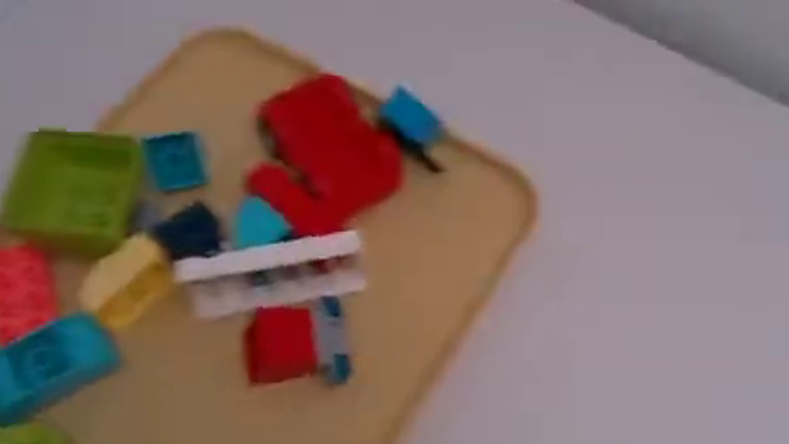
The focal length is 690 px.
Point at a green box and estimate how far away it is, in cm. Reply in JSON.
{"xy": [71, 199], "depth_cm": 37.3}
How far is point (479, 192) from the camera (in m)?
0.431
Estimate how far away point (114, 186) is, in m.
0.381
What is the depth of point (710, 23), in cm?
49.0
